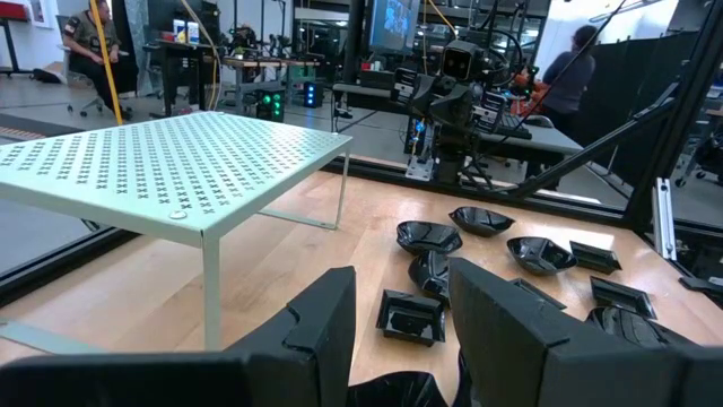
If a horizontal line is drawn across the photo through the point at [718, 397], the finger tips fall above it.
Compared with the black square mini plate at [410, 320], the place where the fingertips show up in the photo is higher.
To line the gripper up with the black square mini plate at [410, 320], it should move 1 in right and 6 in down.
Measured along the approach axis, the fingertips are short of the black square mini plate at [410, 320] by 7 in.
